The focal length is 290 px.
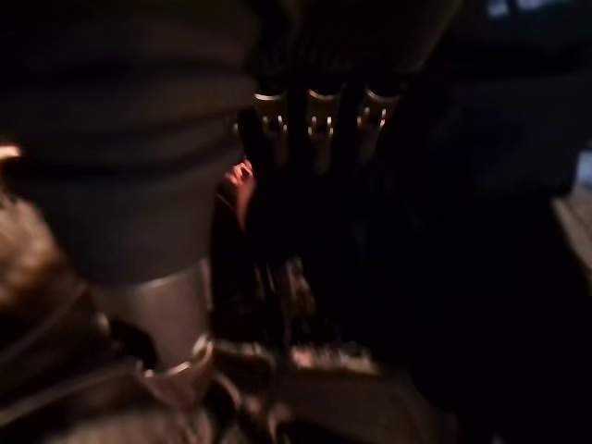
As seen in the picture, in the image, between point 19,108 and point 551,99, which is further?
point 551,99

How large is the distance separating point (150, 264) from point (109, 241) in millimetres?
11

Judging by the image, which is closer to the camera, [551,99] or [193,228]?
[193,228]

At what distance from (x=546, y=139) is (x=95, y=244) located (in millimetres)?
190

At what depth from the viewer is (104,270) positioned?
0.074 meters

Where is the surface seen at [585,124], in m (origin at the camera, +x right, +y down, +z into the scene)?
(0.143, -0.052, 0.135)

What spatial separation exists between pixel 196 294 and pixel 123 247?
0.026m

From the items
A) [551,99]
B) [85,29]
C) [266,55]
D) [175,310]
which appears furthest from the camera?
[551,99]

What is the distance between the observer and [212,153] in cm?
6.5

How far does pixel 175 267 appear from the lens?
0.080m

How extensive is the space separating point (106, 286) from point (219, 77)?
0.060 metres

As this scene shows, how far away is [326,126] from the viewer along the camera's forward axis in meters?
0.113

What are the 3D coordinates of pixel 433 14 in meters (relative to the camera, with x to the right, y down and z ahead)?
(0.032, -0.047, 0.062)

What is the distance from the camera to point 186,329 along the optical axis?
0.090 metres

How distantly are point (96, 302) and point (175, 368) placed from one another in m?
0.033

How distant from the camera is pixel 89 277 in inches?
3.03

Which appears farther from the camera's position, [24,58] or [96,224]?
[96,224]

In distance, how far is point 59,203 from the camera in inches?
2.38

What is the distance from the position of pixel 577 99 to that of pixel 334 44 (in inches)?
5.39

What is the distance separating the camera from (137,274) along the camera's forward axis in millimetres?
76

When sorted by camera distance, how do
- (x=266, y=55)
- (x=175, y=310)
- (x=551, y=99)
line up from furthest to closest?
1. (x=551, y=99)
2. (x=175, y=310)
3. (x=266, y=55)

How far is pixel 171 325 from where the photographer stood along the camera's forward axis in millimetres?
87

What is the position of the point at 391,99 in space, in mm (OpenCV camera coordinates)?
(37, -47, 100)
